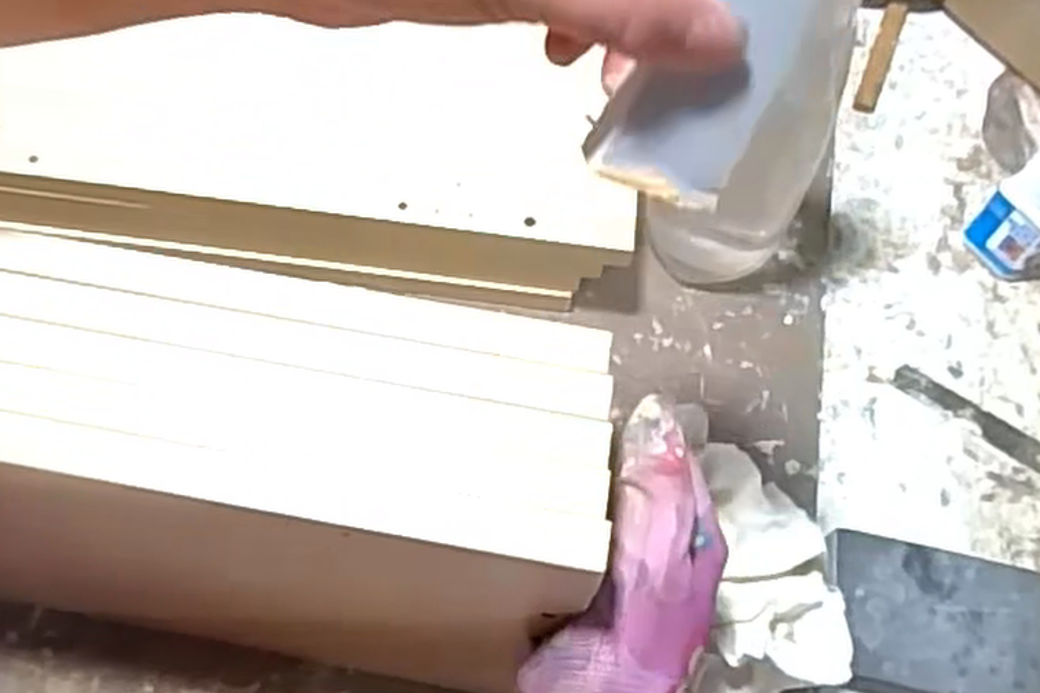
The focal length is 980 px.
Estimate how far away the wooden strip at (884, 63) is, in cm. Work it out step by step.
Edges: (899, 1), (860, 113)
True size ≈ 7.7 cm
Apparent size = √((899 − 860)² + (113 − 1)²) = 119 px
Distance = focal length × true size / apparent size = 980 × 7.7 / 119 = 63.4 cm
